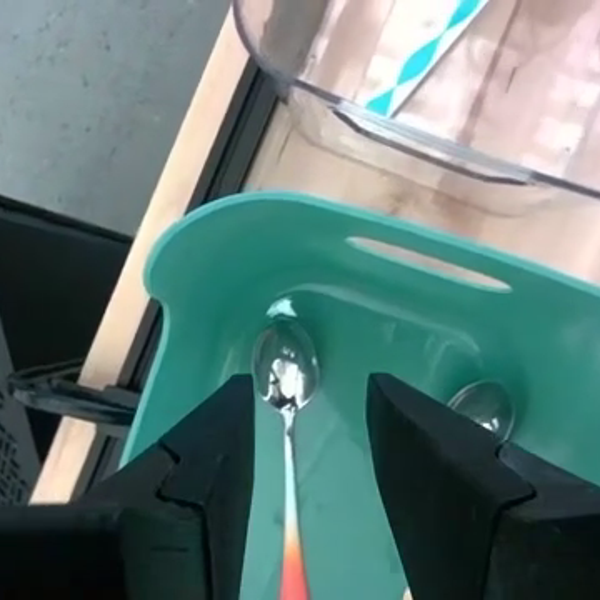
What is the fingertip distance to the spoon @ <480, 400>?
Right now, the spoon @ <480, 400> is 17.3 cm from the gripper tips.

